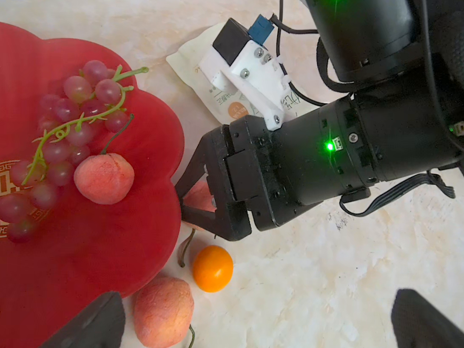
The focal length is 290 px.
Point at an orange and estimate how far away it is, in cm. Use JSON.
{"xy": [213, 267], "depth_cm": 22.4}
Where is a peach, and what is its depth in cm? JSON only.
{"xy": [164, 302], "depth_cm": 19.0}
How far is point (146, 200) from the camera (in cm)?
22.4
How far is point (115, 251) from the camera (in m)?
0.214
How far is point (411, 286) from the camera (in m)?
0.310
